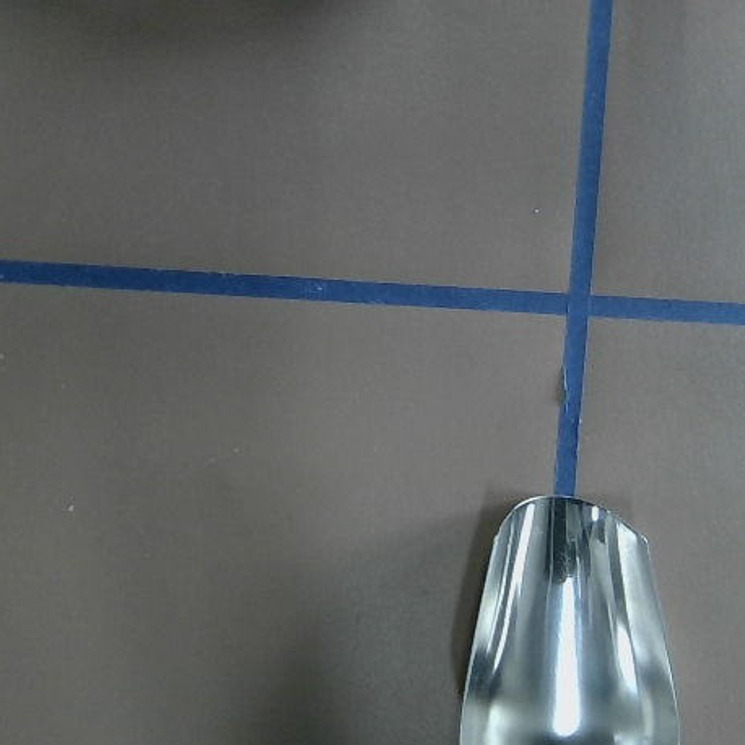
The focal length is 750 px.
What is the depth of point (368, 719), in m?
0.355
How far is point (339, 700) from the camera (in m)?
0.353
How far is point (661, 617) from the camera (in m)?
0.347
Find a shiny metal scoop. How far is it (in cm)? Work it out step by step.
Pixel: (568, 700)
Edge pixels: (474, 638), (664, 638)
Size in pixels = 664 - 474 = 190 px
True size ~ 8.7 cm
Depth = focal length * true size / size in pixels = 750 * 8.7 / 190 = 34.3 cm
